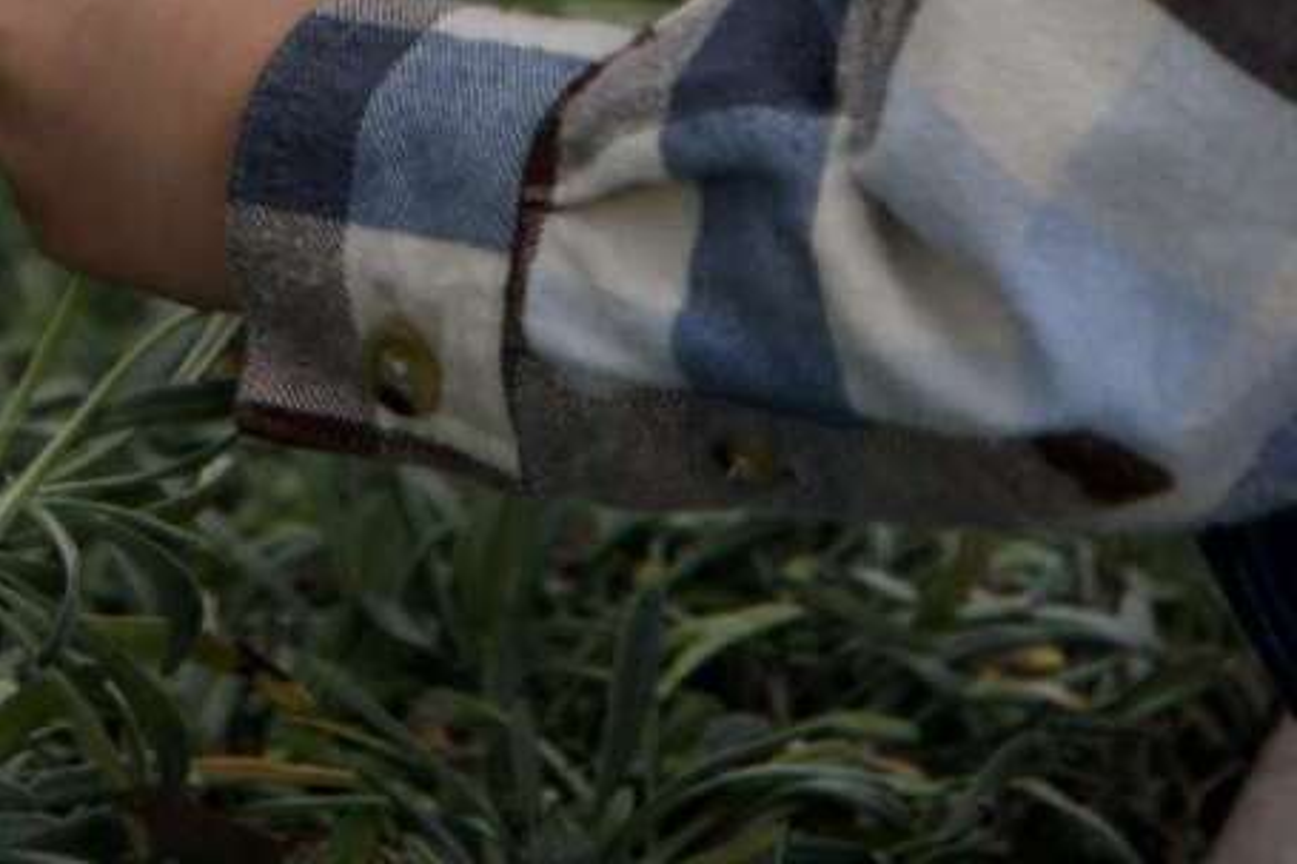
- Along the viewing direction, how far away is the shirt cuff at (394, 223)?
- Around 102.3 centimeters.
